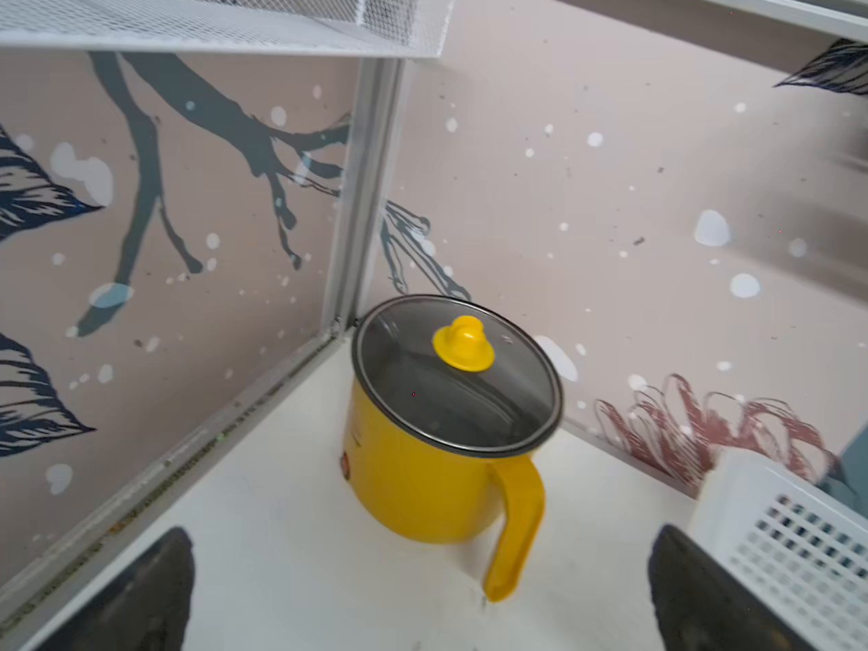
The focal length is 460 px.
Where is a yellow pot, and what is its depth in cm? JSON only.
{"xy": [455, 410], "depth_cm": 31.8}
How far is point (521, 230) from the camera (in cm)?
50.6
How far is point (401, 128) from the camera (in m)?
0.516
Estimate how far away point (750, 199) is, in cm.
41.4
